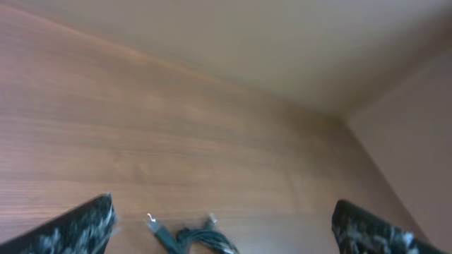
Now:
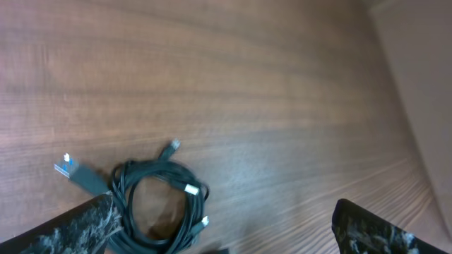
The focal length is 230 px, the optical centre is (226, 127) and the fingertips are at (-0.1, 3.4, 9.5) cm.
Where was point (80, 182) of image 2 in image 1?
[161, 236]
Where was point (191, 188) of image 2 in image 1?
[227, 250]
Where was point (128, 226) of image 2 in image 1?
out of view
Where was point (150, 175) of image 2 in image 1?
[200, 240]
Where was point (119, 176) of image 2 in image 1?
[181, 238]
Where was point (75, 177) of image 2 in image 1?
[159, 233]
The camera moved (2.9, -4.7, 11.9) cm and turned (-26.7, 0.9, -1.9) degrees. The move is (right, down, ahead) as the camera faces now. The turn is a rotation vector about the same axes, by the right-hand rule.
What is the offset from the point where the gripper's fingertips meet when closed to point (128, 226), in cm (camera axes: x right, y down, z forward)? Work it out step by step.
Match in image 1: out of view, so can't triangulate
Estimated depth ≈ 20.0 cm
Right of the camera = (x - centre x) * depth / focal length = (128 - 226) * 20.0 / 230 = -8.5 cm
Down from the camera = (y - centre y) * depth / focal length = (226 - 127) * 20.0 / 230 = 8.6 cm
From the fingertips = (right, down, depth) - fingertips = (-8.5, 8.6, 20.0) - (-0.1, 3.4, 9.5) = (-8.4, 5.2, 10.5) cm
Is that point where the fingertips would close? no
